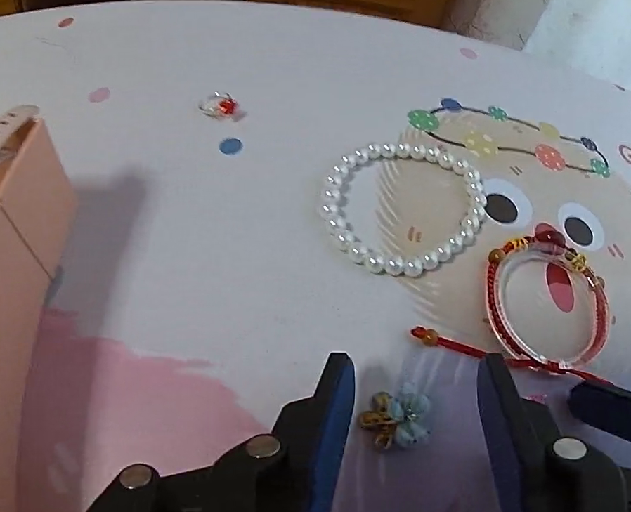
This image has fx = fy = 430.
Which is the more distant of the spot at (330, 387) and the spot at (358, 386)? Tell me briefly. The spot at (358, 386) is the farther one.
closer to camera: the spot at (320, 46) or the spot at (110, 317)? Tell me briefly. That would be the spot at (110, 317).
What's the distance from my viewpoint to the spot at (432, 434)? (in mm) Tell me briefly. Depth: 133 mm.
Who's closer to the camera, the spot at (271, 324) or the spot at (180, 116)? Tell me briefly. the spot at (271, 324)
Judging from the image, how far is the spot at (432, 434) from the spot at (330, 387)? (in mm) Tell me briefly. Approximately 54 mm.
